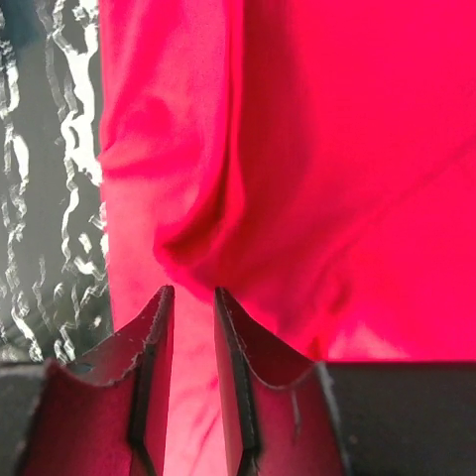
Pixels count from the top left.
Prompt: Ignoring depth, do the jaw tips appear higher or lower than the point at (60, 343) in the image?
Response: The jaw tips are higher in the image.

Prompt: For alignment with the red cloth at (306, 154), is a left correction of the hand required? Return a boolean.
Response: False

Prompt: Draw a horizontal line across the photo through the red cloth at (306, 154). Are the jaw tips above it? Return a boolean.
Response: False.

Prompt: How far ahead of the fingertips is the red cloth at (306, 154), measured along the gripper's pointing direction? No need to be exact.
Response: 0.03m or so.

